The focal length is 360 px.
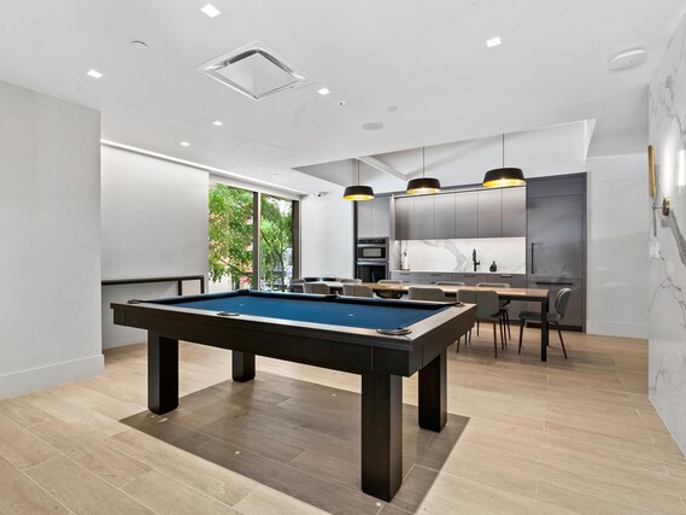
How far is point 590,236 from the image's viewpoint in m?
6.02

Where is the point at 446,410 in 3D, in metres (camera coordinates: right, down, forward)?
(0.83, 1.22, 2.88)

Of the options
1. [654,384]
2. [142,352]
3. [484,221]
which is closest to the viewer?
[654,384]

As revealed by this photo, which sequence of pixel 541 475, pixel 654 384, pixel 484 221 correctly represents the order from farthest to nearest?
pixel 484 221 → pixel 654 384 → pixel 541 475

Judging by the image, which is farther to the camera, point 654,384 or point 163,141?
point 163,141

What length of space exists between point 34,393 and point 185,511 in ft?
8.38

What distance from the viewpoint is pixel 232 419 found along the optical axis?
2.79 m

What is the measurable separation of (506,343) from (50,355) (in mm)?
5580

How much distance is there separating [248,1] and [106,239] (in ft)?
13.2

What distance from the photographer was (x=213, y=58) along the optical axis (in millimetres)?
2796

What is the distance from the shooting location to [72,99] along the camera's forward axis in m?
3.55

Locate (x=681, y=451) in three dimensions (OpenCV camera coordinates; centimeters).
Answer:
(219, 125, 235)

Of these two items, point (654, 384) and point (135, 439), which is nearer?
point (135, 439)

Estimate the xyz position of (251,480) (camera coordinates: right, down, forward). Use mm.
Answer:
(-522, 1269, 2041)

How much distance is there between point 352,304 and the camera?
124 inches

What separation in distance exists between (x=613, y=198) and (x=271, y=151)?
5.45 meters

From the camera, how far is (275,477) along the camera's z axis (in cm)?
207

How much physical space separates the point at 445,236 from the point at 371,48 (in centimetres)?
537

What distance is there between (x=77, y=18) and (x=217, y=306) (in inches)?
87.3

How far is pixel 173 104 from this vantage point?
3632mm

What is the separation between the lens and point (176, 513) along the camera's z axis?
177cm

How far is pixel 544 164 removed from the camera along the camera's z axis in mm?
6352
